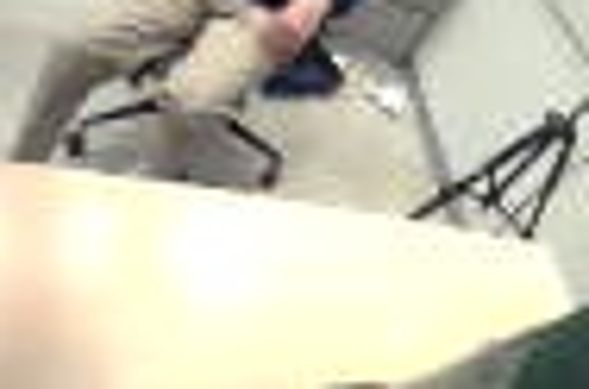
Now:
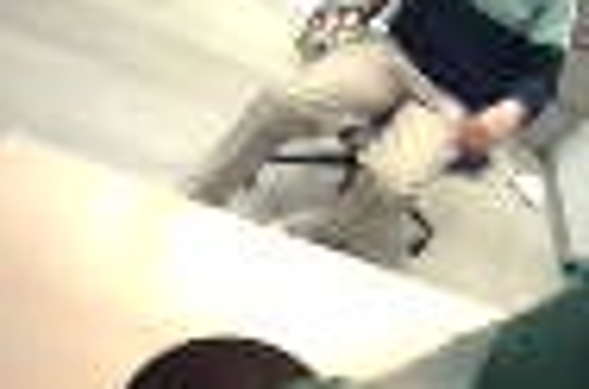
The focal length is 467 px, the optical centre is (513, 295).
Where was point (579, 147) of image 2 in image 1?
[435, 48]
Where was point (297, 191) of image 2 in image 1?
[128, 147]
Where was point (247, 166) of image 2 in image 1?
[53, 127]
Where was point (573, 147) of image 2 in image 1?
[429, 50]
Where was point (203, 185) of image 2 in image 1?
[13, 159]
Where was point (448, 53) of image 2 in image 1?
out of view
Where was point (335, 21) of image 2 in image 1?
out of view
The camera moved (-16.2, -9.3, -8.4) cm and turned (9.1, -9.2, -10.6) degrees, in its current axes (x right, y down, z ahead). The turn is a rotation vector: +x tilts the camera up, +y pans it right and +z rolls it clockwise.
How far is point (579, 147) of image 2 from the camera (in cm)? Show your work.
Same point in image 1: (435, 48)
Lens distortion: too large to triangulate
Depth by eye ≈ 234.0 cm
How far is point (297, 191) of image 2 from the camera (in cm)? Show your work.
Same point in image 1: (128, 147)
Lens distortion: too large to triangulate
Depth by eye ≈ 141.8 cm
